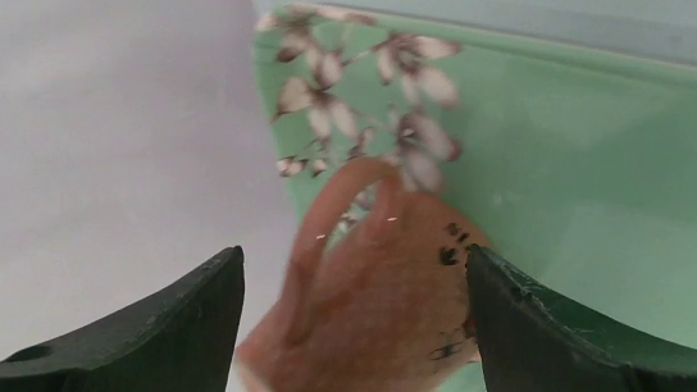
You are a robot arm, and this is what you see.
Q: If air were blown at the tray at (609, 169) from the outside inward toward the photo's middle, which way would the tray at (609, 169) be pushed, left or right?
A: left
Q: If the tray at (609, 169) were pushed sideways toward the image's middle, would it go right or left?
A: left
